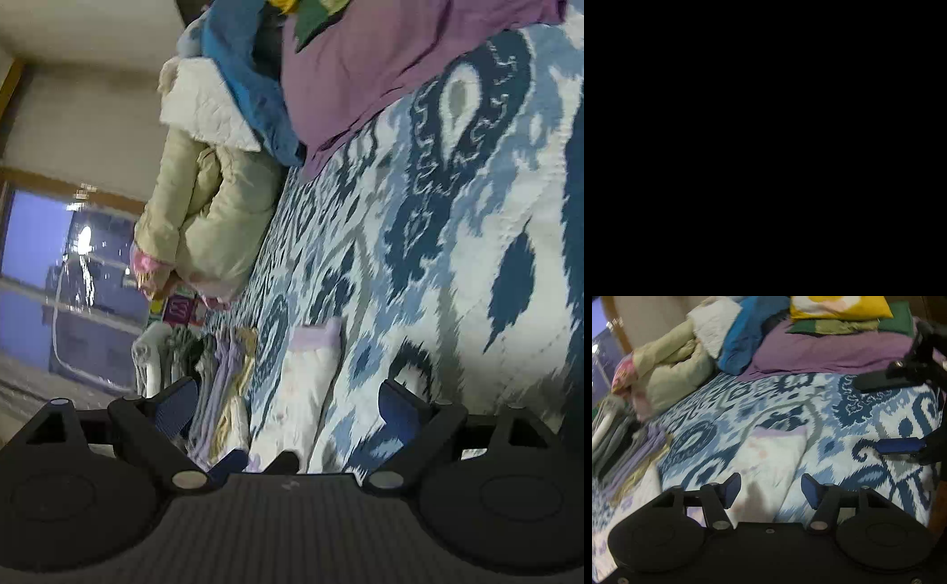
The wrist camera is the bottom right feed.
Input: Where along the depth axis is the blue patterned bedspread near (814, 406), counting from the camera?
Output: 28.6 cm.
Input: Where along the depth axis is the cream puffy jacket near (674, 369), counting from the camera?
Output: 59.8 cm.
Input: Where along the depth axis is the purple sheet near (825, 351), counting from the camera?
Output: 38.4 cm.
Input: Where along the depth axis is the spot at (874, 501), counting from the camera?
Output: 7.1 cm.
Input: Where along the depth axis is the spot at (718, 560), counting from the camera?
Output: 4.2 cm.
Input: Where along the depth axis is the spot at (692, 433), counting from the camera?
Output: 38.7 cm.
